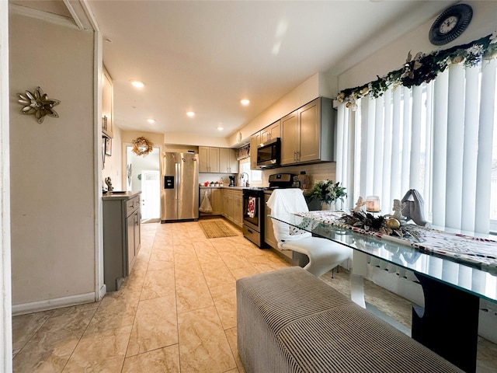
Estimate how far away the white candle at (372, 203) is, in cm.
145.8
